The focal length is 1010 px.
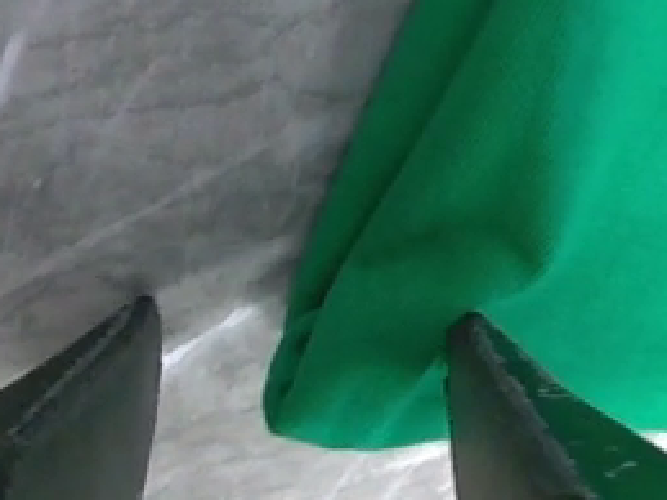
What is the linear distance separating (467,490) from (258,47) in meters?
0.061

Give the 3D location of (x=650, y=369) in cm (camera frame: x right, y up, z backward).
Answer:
(6.0, -2.2, -19.0)

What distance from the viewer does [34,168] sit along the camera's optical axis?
5.00 inches

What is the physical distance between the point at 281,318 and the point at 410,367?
22mm

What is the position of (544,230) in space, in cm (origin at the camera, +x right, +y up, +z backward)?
(3.1, 0.3, -14.9)

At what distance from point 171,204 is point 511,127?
0.158 ft

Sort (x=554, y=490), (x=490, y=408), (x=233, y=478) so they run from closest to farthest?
1. (x=554, y=490)
2. (x=490, y=408)
3. (x=233, y=478)

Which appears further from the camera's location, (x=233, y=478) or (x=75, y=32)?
(x=233, y=478)

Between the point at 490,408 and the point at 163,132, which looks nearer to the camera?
the point at 490,408

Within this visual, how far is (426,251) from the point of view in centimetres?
14.9

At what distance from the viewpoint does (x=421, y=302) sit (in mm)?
151

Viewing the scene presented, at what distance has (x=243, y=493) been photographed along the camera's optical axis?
7.58 inches

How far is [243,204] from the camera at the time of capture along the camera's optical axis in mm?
145

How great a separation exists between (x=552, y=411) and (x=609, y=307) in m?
0.076

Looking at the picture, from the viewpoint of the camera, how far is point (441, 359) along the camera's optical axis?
0.162m

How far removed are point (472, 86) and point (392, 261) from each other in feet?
0.097

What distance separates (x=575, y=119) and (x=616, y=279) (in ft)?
0.134

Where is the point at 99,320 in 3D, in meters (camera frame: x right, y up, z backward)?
(-0.034, -0.010, -0.149)

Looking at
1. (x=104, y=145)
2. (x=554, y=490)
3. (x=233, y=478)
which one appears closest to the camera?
(x=554, y=490)

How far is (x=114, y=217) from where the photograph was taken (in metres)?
0.137

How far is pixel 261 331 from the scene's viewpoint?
0.539 feet

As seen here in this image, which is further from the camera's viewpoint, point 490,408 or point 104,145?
point 104,145

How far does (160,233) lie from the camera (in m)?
0.142
